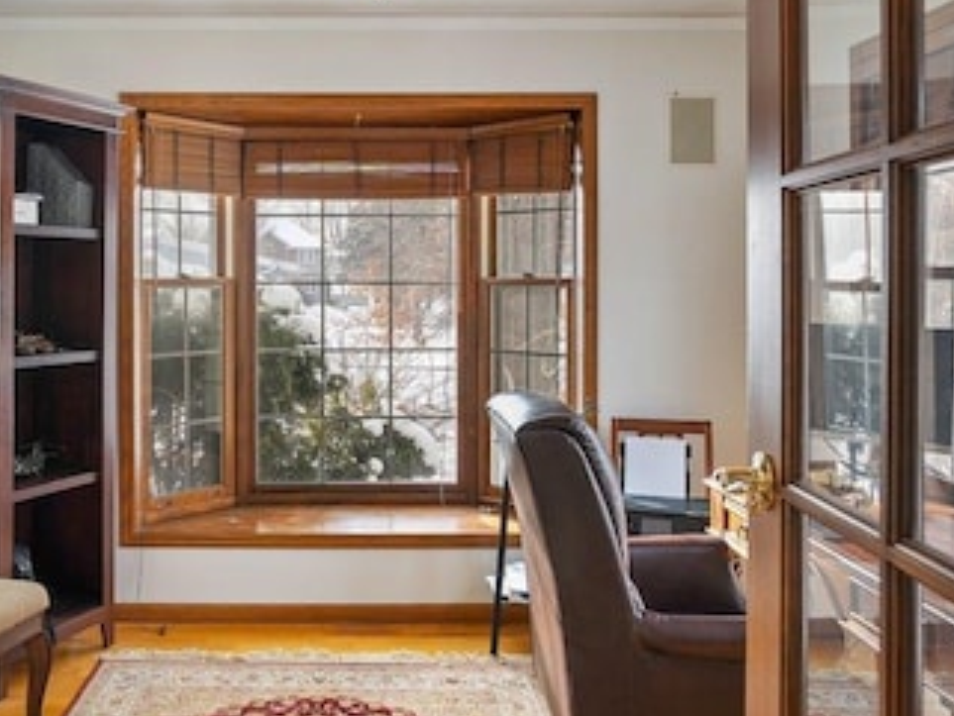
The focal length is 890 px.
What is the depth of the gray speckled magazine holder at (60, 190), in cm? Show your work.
Endpoints: (53, 145), (53, 226)
True size ≈ 29.9 cm
Size in pixels = 226 - 145 = 81 px
Distance from the camera = focal length * true size / size in pixels = 890 * 29.9 / 81 = 328.5 cm
